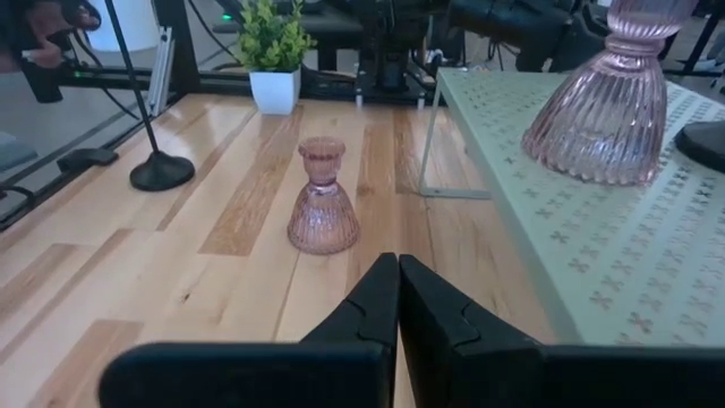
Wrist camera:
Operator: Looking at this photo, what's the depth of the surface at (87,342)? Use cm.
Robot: 24.7 centimetres
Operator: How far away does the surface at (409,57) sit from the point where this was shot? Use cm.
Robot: 62.8 centimetres
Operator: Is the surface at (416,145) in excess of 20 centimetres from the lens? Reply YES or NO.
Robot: YES
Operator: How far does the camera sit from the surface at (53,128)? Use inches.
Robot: 20.1 inches
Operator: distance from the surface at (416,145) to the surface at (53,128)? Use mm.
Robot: 505 millimetres
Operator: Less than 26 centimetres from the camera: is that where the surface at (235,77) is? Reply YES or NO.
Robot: NO
